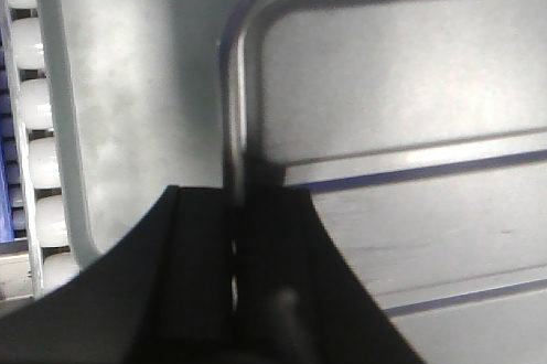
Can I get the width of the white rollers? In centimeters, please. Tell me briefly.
1.5cm
